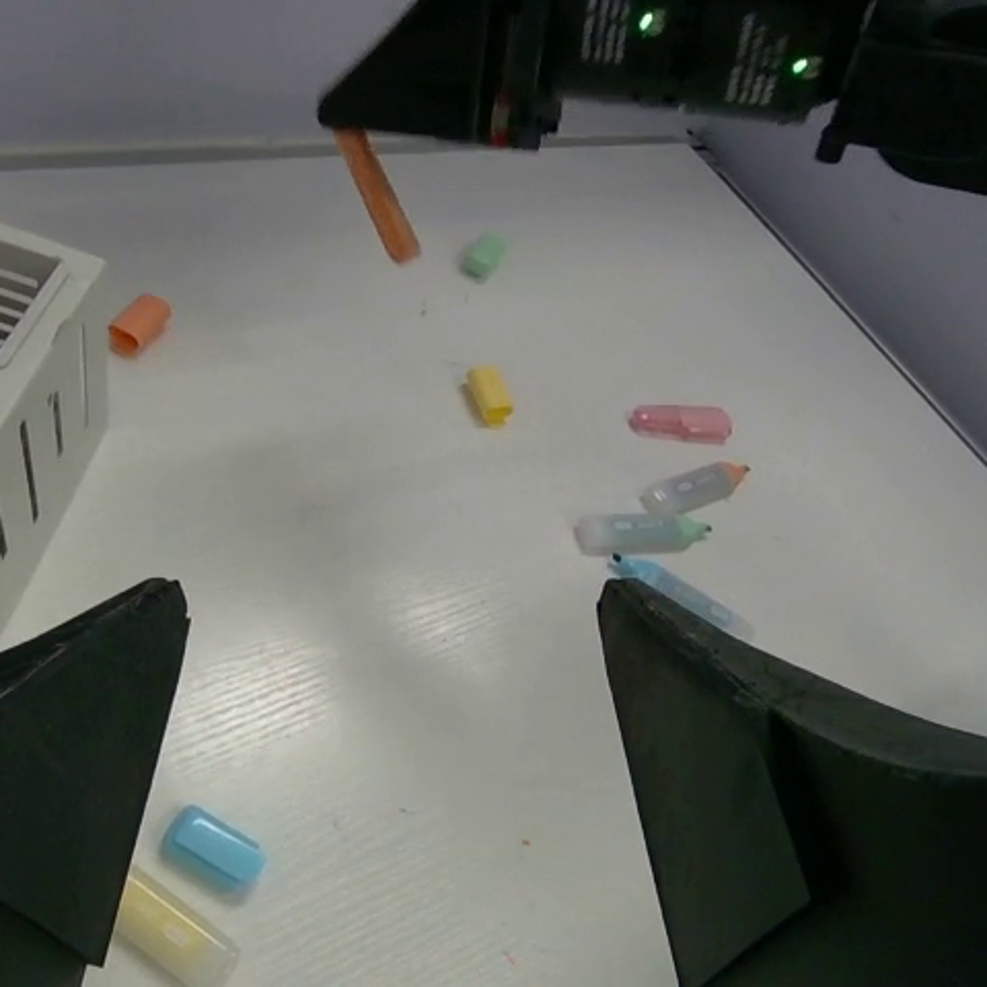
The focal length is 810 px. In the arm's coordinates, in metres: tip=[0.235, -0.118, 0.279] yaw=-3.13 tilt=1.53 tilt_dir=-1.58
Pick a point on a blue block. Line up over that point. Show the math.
Blue block: at (212, 846)
Where the gripper would land: (246, 883)
Offset right in the picture ≈ -0.017 m
Offset up in the picture ≈ 0.014 m
Picture right, in the arm's axes = (cos(yaw), sin(yaw)) = (cos(-3.13), sin(-3.13)) = (-1.000, -0.012)
Picture up, in the arm's axes = (-sin(yaw), cos(yaw)) = (0.012, -1.000)
Move = offset right * picture right + offset up * picture up = -0.017 * (-1.000, -0.012) + 0.014 * (0.012, -1.000) = (0.017, -0.014) m
Target = tip + move = (0.235, -0.118) + (0.017, -0.014) = (0.252, -0.132) m
Length of the move = sqrt(0.017^2 + (-0.014)^2) = 0.022 m
Lined up to begin with (within 0.02 m)? 0.022 >= 0.02, so no
